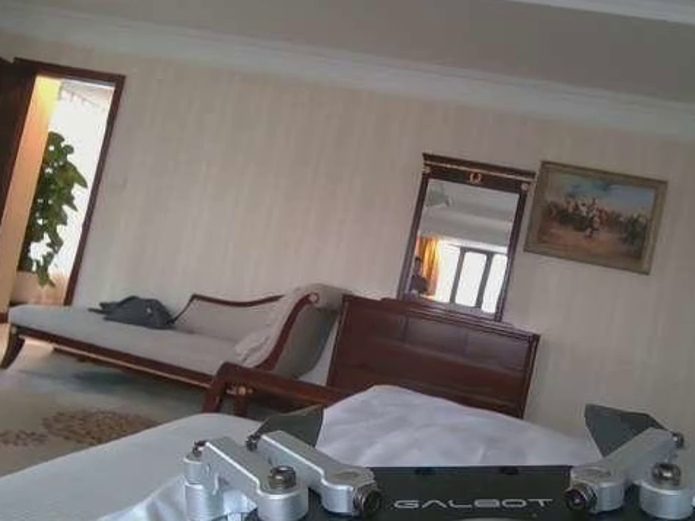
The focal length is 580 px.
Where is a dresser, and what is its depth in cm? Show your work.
Pixel: (462, 358)
Edges: (336, 340), (531, 368)
Size in the image = sqrt((531 - 336)**2 + (368 - 340)**2) = 197 px
True size ~ 109.0 cm
Distance from the camera = focal length * true size / size in the image = 580 * 109.0 / 197 = 320.9 cm
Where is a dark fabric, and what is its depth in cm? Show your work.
Pixel: (135, 310)
Edges: (99, 304), (171, 317)
Size in the image = sqrt((171 - 99)**2 + (317 - 304)**2) = 73 px
True size ~ 46.9 cm
Distance from the camera = focal length * true size / size in the image = 580 * 46.9 / 73 = 372.6 cm
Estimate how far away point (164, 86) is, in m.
3.93
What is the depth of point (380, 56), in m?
3.68
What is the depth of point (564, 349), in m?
3.49
